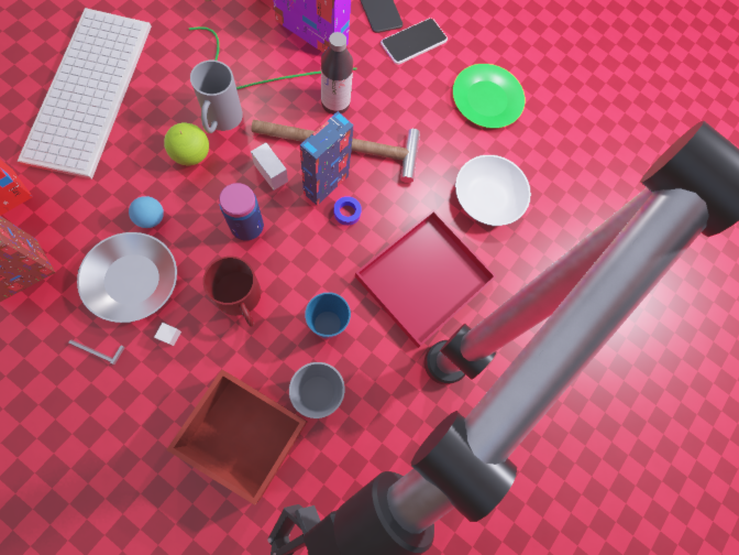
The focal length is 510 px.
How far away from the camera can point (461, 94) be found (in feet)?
3.55

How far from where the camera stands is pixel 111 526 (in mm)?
813

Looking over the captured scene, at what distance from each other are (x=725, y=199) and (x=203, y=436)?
31.48 inches

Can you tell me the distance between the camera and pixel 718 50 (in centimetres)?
120.0

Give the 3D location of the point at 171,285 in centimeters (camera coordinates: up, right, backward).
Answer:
(-1.4, -34.8, -90.6)

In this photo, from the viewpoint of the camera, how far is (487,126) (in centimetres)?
106.2

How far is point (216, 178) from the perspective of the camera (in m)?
0.99

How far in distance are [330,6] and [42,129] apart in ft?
1.92

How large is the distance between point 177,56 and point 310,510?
36.97 inches

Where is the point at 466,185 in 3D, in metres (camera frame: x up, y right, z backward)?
(0.187, 0.199, -1.025)

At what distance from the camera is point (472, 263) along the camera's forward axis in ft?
3.23

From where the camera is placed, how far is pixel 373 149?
1.01 metres

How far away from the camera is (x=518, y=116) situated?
107.6cm

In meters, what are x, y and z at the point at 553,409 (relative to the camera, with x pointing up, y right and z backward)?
(-0.243, 0.341, -0.922)

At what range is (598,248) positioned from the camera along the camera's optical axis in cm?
45.5

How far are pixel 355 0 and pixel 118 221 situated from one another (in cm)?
70.1

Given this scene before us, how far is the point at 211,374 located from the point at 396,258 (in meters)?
0.39

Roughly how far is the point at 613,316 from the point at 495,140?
0.78 metres
